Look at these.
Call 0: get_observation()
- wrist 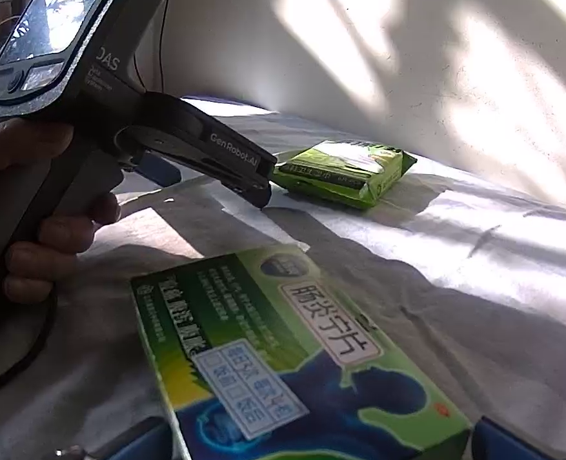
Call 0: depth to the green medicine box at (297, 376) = 125mm
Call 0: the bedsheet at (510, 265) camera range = 282mm
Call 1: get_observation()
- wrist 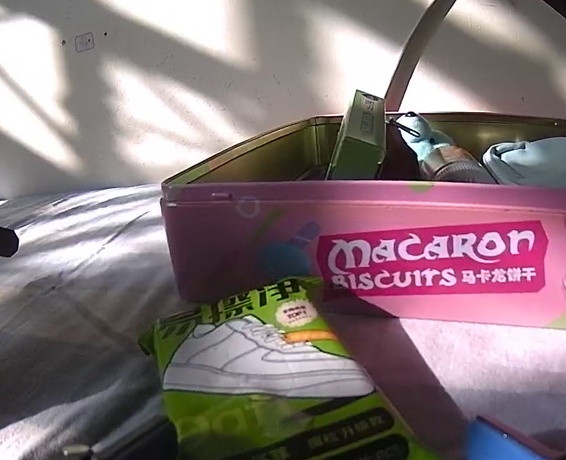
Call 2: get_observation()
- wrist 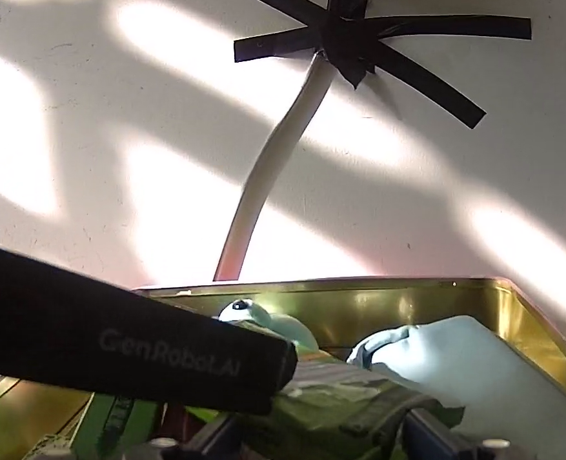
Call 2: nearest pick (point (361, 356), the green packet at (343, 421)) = the green packet at (343, 421)
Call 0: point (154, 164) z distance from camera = 345mm
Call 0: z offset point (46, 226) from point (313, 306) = 61mm
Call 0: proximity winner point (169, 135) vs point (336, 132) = point (169, 135)
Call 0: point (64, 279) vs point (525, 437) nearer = point (525, 437)
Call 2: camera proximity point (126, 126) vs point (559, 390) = point (559, 390)
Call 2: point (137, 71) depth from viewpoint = 370mm
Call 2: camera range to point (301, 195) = 380mm
